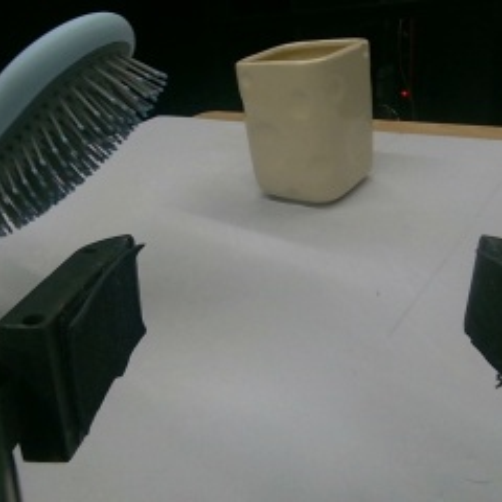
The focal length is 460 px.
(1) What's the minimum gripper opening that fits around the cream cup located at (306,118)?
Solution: About 9.5 cm.
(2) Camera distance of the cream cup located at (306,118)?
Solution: About 31.2 cm.
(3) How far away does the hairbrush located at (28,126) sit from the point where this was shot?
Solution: About 17.2 cm.
